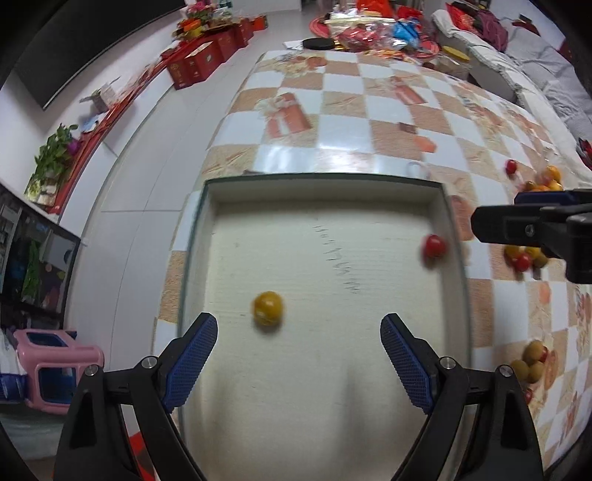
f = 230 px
Would a finger opening of 1 cm be wide enough for the yellow cherry tomato @ (268, 306)?
Nope
The red cherry tomato @ (434, 248) is fixed in place; which horizontal direction should the white tray @ (309, 400) be shifted to reach it?
Right
Which vertical direction in the image is the white tray @ (309, 400) from the yellow cherry tomato @ (268, 306)? Answer up or down.
Down
When the red cherry tomato @ (434, 248) is moved to the yellow cherry tomato @ (268, 306), does it go right or left in the photo?
Left
Please state whether the white tray @ (309, 400) is down or up from the red cherry tomato @ (434, 248) in the image frame.
Down
